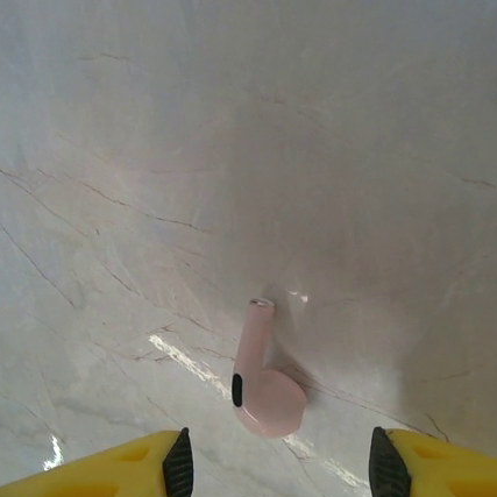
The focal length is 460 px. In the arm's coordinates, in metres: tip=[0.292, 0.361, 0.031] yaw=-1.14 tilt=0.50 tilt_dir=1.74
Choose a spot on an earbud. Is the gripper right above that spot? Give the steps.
Earbud: pixel (269, 400)
Spot straight below the gripper: (322, 396)
Offset right in the picture ≈ -0.011 m
Offset up in the picture ≈ 0.000 m
Picture right, in the arm's axes = (cos(yaw), sin(yaw)) = (cos(-1.14), sin(-1.14)) = (0.418, -0.909)
Picture up, in the arm's axes = (-sin(yaw), cos(yaw)) = (0.909, 0.418)
Move = offset right · picture right + offset up · picture up = -0.011 · (0.418, -0.909) + 0.000 · (0.909, 0.418) = (-0.005, 0.010) m
Goal = tip + move = (0.292, 0.361) + (-0.005, 0.010) = (0.287, 0.371) m
Distance to move = √((-0.005)² + 0.010²) = 0.011 m
Lined up (within 0.02 m)? 0.011 < 0.02, so yes
